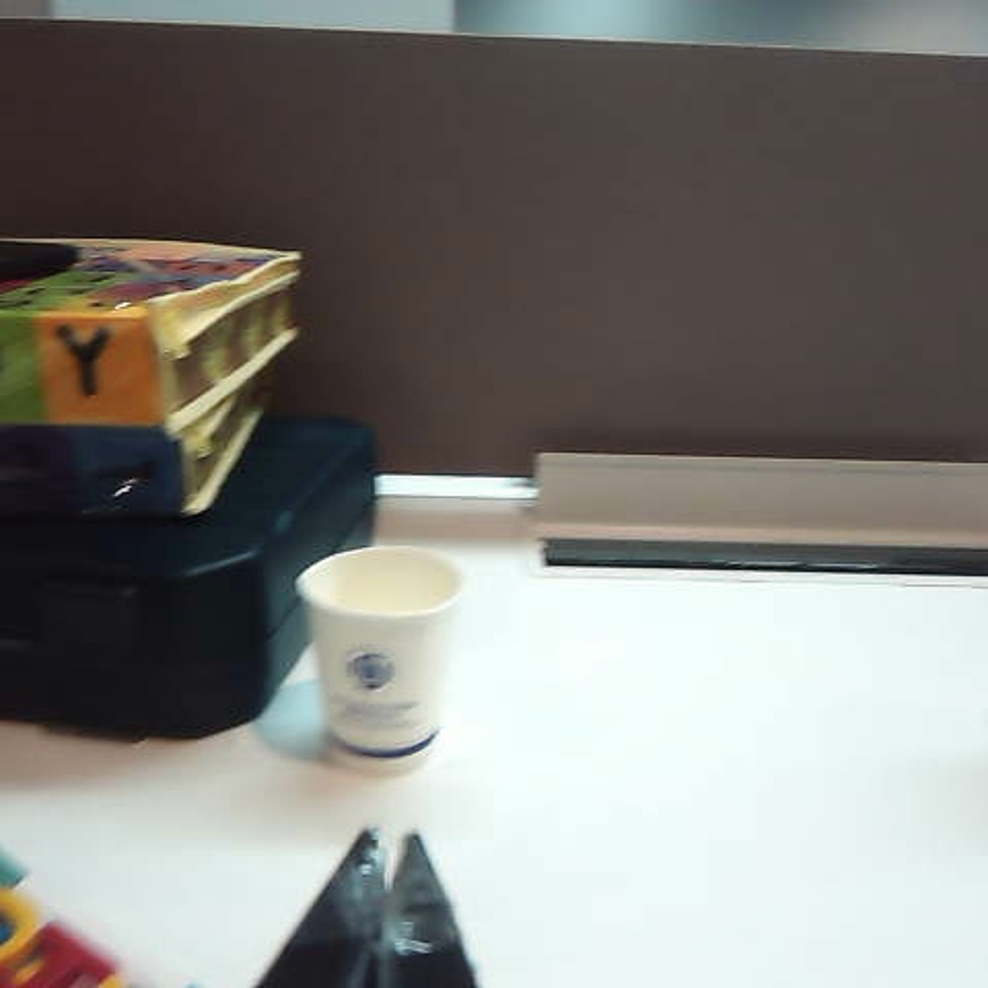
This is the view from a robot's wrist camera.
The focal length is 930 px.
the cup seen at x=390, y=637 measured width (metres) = 0.06
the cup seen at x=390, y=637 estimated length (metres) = 0.10
